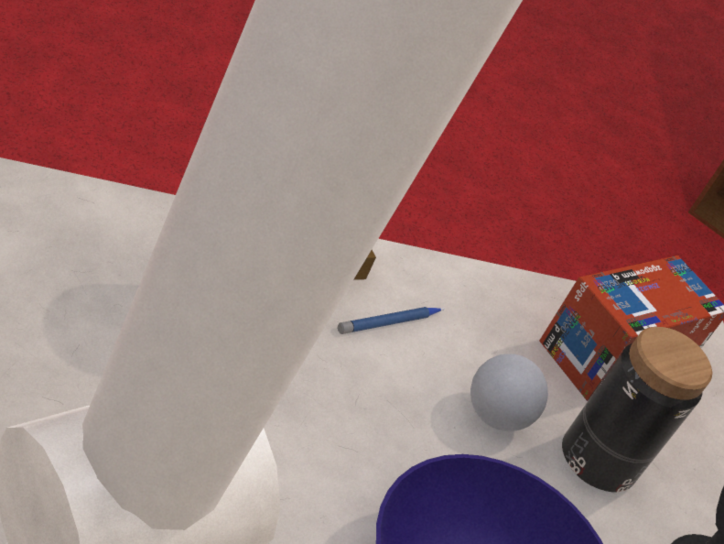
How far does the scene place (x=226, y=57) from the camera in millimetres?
2345

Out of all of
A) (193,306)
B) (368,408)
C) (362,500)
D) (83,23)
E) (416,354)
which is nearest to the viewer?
(193,306)

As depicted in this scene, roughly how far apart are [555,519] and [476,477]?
59 millimetres

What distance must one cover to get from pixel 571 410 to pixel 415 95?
2.003 ft

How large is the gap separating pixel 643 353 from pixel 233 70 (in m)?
0.494

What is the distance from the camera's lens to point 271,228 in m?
0.398

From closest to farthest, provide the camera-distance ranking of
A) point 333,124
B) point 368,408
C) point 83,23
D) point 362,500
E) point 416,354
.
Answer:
1. point 333,124
2. point 362,500
3. point 368,408
4. point 416,354
5. point 83,23

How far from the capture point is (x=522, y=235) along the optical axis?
2241 millimetres

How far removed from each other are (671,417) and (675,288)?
173mm

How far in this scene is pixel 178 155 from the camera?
207.5cm

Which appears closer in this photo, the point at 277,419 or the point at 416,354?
the point at 277,419

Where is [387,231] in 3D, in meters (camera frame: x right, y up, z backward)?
(0.046, 0.072, -2.116)

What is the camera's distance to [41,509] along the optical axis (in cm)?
54.6

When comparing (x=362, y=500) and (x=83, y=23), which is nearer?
(x=362, y=500)

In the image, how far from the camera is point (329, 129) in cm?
36.5

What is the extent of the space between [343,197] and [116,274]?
516 mm

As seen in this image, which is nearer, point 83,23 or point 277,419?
point 277,419

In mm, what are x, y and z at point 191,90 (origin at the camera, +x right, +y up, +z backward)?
(-319, 340, -2227)

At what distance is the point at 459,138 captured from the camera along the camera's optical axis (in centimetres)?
241.1

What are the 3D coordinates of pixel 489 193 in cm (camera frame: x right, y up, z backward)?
(24.6, 15.2, -230.5)

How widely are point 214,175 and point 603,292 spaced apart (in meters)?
0.572

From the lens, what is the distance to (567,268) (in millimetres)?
2214

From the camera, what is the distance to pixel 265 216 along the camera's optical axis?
1.295 ft
